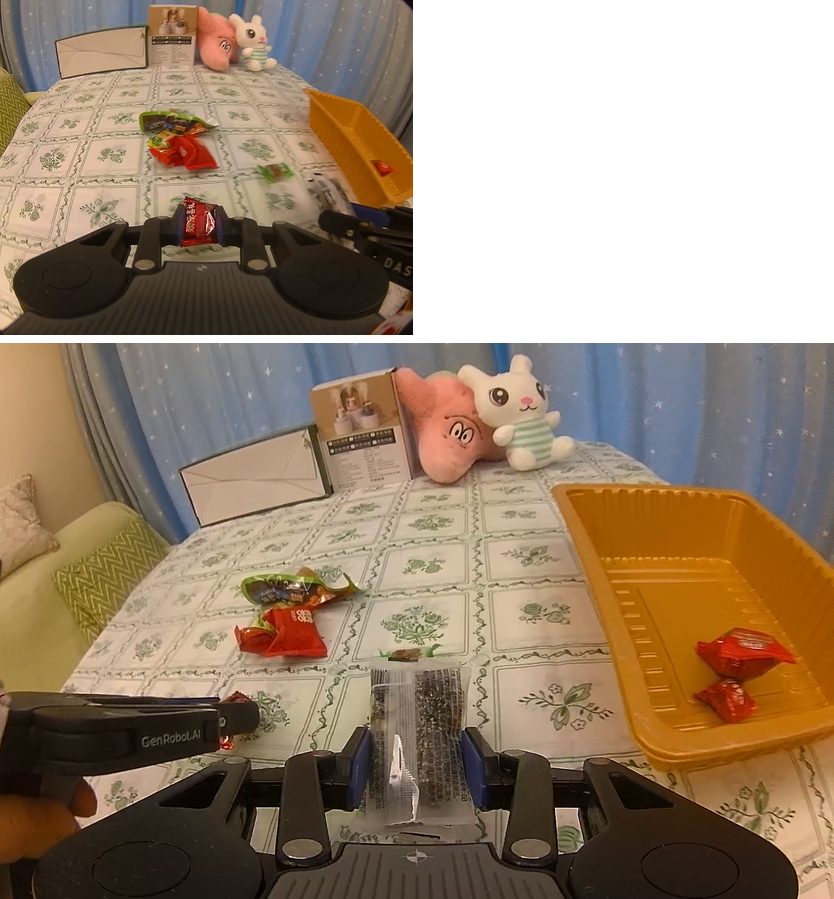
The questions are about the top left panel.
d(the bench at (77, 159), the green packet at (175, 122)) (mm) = 149
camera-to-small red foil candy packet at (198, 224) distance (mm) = 128
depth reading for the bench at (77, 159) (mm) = 225
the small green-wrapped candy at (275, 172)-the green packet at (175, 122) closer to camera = small green-wrapped candy
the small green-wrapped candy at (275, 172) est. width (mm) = 23
